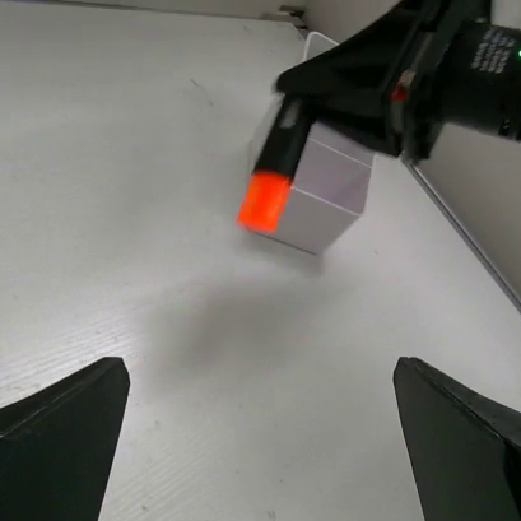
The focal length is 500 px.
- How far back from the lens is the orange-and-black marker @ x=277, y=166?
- 31.3 cm.
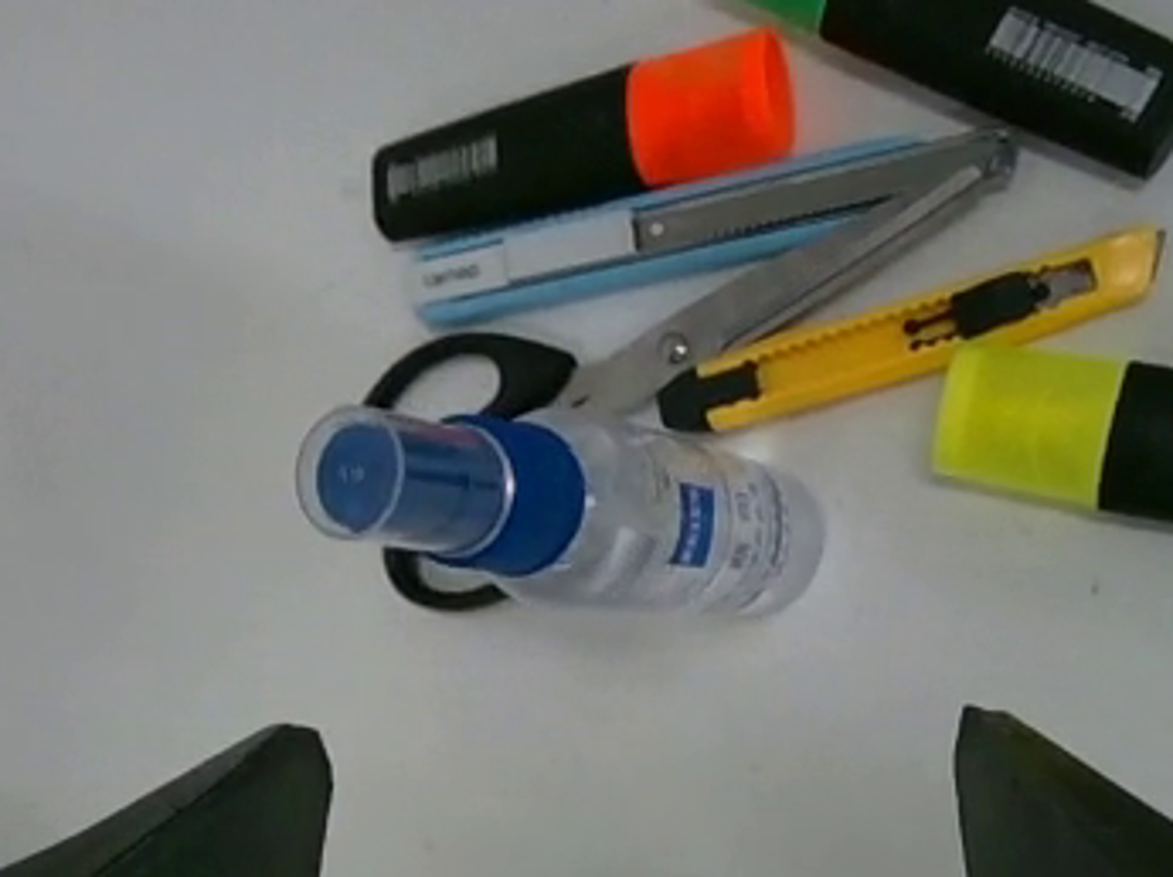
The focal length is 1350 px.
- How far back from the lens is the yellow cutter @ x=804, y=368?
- 27.5 cm.
